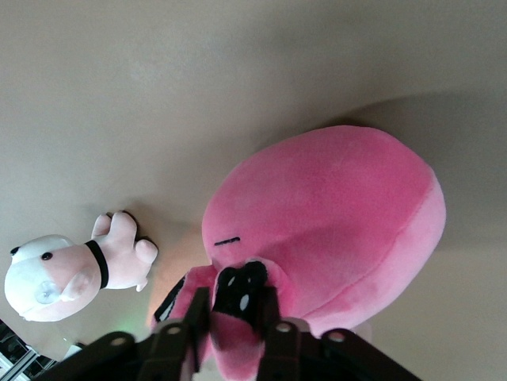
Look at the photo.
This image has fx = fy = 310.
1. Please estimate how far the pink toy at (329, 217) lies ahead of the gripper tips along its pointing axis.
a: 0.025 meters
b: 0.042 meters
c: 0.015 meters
a
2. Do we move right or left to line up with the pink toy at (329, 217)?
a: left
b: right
b
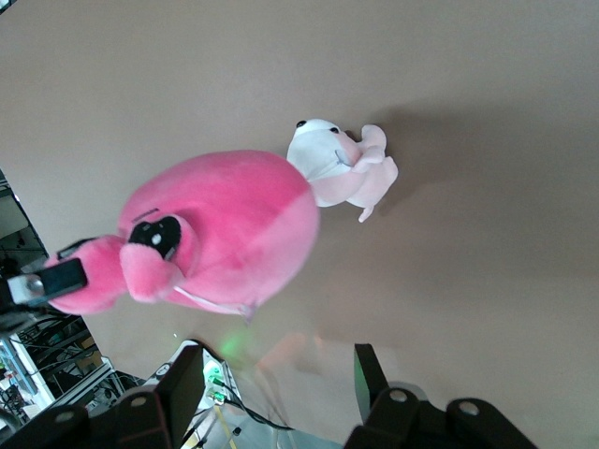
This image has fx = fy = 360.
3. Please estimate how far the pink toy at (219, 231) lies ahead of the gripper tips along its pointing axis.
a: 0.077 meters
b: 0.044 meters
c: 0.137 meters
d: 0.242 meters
c
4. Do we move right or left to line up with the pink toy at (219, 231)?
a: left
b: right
a
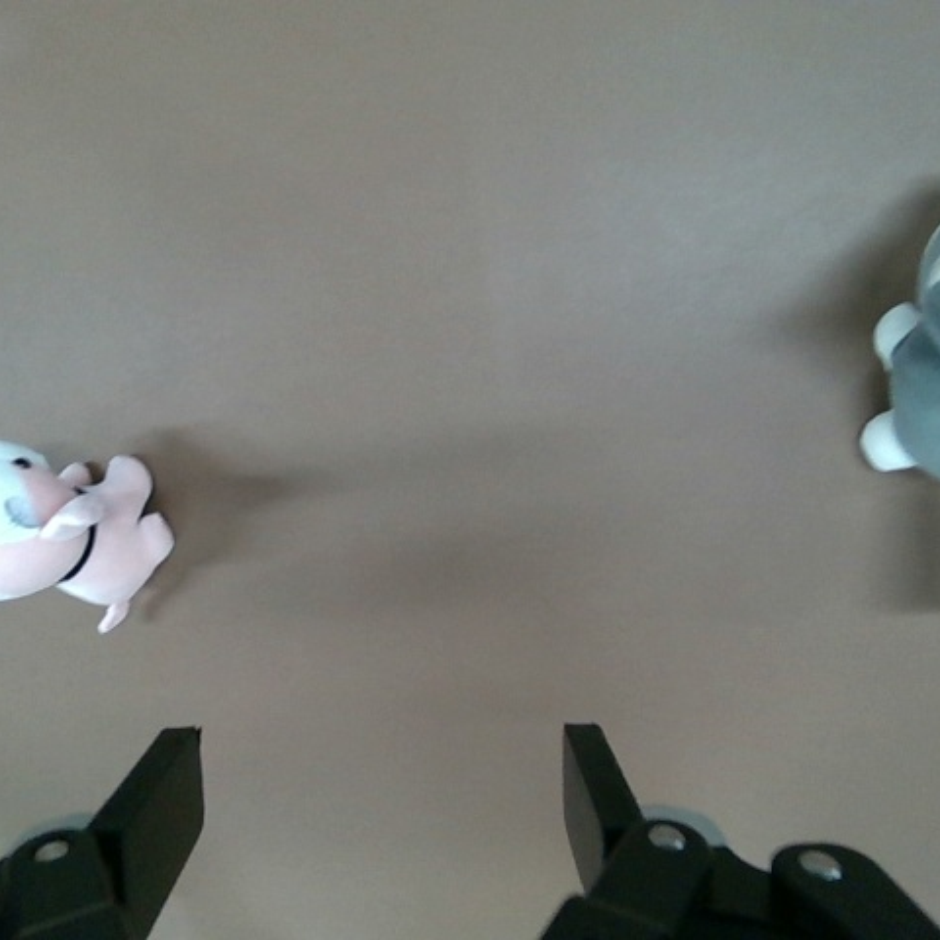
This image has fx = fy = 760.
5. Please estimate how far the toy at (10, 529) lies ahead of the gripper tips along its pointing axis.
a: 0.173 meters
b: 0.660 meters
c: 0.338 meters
c
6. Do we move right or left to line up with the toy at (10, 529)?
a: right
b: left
b
